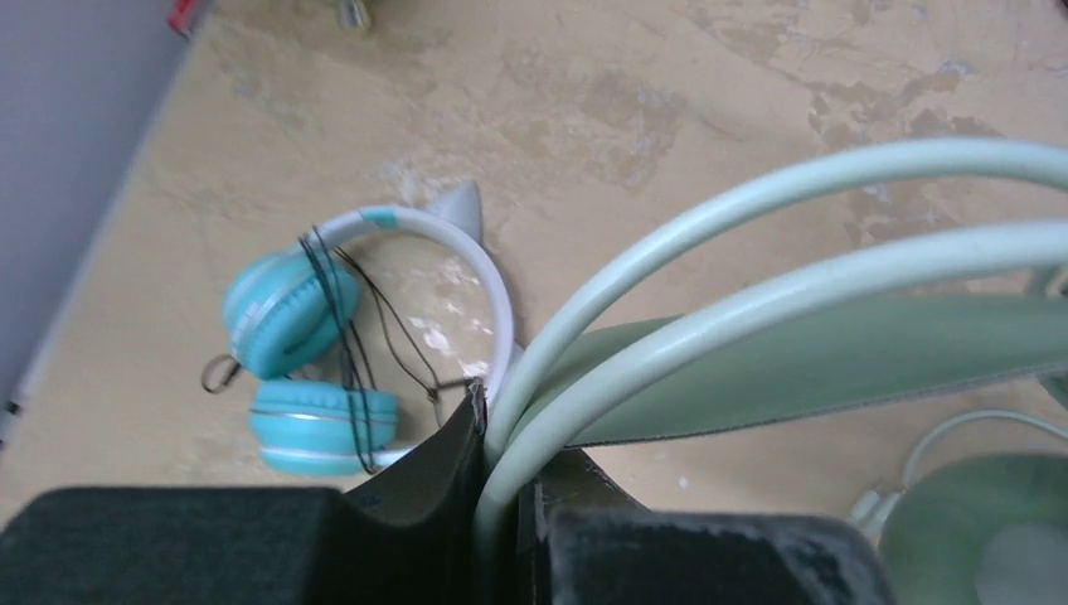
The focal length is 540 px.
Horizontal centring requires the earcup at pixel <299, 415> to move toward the right.
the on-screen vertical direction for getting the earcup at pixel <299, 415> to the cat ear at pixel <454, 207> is up
